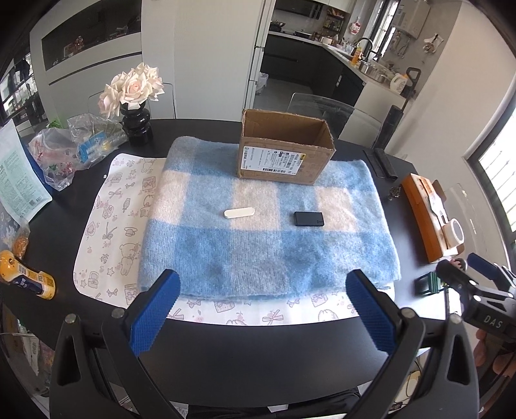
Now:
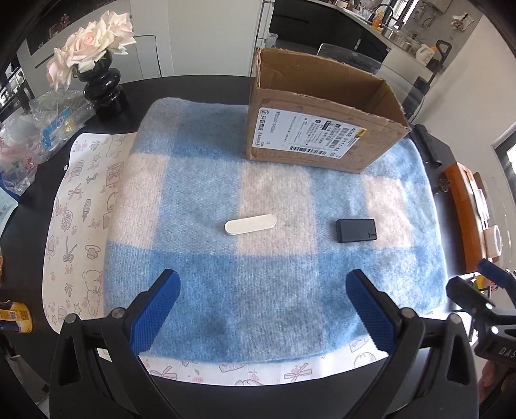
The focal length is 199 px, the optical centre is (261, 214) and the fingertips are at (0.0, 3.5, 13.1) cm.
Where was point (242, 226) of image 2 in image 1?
[234, 213]
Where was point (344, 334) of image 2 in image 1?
[301, 282]
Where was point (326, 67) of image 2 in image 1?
[284, 118]
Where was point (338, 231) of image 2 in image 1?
[295, 219]
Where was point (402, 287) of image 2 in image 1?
[348, 258]
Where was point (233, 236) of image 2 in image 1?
[228, 218]
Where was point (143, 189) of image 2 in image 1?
[174, 191]
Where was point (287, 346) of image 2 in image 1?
[261, 285]
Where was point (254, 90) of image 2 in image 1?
[241, 137]
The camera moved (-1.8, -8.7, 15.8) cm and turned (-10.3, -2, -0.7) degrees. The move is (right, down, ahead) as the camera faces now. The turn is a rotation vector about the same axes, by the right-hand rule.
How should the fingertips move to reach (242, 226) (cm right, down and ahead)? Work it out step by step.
In image 1: (234, 213)
Lens distortion: small
Corrected for the turn = (234, 213) rotated by (10.3, 2, 0.7) degrees = (241, 177)
Parallax in y = 177 - 226 = -49 px
Pixels from centre = 177 - 214 = -37 px
Depth = (focal length · move down - pixels from centre · move ahead) / parallax = (199 · (-8.7) - (-37) · 15.8) / (-49) = (-1731.3 - (-584.6)) / (-49) = -1146.7 / (-49) = 23.4 cm
Right of the camera = (x - centre x) · depth / focal length = (242 - 261) · 23.4 / 199 = -2.2 cm
Down from the camera = (y - centre y) · depth / focal length = (226 - 214) · 23.4 / 199 = 1.4 cm
Offset = (right, down, depth) - fingertips = (-2.2, 1.4, 23.4) - (0.0, 3.5, 13.1) = (-2.2, -2.1, 10.3) cm
Is that point where the fingertips would close? no
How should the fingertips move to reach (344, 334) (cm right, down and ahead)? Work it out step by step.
In image 1: (301, 282)
Lens distortion: too large to triangulate
Depth ≈ 20.4 cm
Right of the camera ≈ 10.6 cm
Down from the camera ≈ 15.5 cm
Offset = (right, down, depth) - fingertips = (10.6, 15.5, 20.4) - (0.0, 3.5, 13.1) = (10.6, 12.0, 7.3) cm
Is that point where the fingertips would close? no
